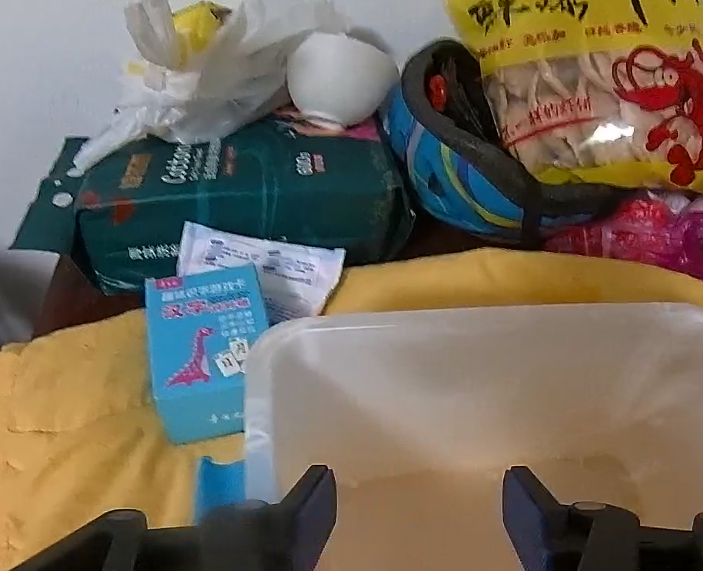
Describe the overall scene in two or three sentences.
A pale plastic bin sits on a yellow padded cloth, with a blue box showing a pink dinosaur beside it. Behind them are a dark green package, a white bowl, a knotted plastic bag, a blue helmet-like item and a yellow food-style bag with a red cartoon crustacean. Two dark gripper fingers reach in from the bottom edge.
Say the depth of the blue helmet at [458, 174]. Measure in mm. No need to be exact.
458 mm.
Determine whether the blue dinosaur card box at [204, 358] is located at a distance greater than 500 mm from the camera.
No.
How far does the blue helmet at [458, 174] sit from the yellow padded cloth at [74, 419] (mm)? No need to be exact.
345 mm.
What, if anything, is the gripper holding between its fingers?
The gripper is holding nothing.
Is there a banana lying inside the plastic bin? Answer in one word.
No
